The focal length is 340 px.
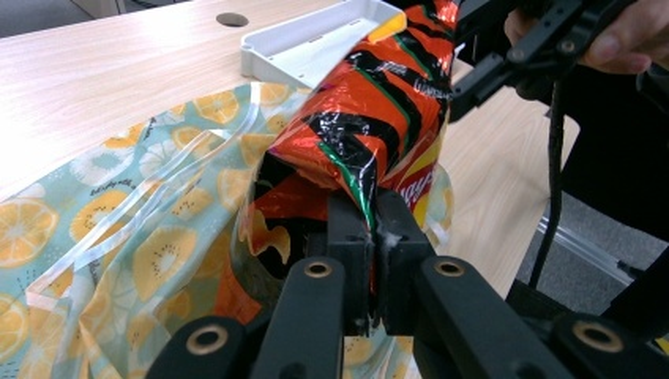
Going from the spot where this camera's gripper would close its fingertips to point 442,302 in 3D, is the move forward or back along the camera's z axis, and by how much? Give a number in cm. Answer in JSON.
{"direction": "back", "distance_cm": 5.3}

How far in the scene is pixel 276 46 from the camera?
0.480 metres

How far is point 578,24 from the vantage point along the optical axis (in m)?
0.178

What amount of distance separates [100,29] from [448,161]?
480 millimetres

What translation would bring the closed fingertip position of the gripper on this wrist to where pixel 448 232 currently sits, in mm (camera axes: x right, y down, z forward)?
(102, 34, 220)

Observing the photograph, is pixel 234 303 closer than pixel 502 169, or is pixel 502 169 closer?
pixel 234 303

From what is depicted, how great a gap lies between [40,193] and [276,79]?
255 mm

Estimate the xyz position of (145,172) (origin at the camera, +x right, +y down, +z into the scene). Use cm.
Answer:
(-15.1, -1.4, 27.2)

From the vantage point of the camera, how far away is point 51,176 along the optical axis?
0.843ft

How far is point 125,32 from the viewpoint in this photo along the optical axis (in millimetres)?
452

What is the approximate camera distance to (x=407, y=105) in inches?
4.70

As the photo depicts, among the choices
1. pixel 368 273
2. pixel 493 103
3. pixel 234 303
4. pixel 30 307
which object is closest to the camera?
pixel 368 273

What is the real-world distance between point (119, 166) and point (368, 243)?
10.71 inches

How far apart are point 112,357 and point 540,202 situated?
422 mm

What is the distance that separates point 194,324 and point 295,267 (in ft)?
0.071

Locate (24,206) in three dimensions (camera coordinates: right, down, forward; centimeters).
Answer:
(-21.9, 1.1, 24.0)

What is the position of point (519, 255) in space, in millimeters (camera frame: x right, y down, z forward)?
(183, 64, 337)

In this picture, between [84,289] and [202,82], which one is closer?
[84,289]

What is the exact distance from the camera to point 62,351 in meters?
0.189

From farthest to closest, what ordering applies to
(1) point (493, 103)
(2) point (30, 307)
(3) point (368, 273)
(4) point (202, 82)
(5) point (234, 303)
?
(1) point (493, 103) > (4) point (202, 82) > (2) point (30, 307) > (5) point (234, 303) > (3) point (368, 273)

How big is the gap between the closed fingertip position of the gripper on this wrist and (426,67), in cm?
6.6

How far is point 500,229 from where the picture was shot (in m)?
0.353

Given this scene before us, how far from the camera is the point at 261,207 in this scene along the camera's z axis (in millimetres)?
121

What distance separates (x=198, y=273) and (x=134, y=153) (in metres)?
0.142

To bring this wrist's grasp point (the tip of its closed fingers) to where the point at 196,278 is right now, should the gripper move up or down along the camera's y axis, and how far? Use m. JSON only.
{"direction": "down", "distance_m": 0.045}

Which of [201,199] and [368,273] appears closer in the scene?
[368,273]

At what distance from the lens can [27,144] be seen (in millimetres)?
304
